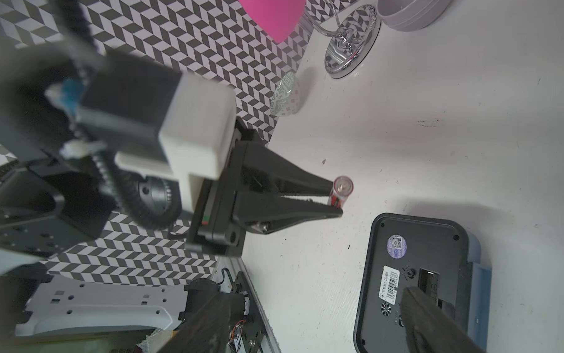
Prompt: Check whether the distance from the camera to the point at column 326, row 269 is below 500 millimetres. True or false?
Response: true

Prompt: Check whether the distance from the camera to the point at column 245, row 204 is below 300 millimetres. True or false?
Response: true

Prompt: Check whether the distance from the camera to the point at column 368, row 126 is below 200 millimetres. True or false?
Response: false

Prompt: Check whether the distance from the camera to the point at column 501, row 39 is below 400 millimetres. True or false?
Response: true

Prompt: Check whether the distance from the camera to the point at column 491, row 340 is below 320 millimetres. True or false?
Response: true

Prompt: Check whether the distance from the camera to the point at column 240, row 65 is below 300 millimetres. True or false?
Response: false

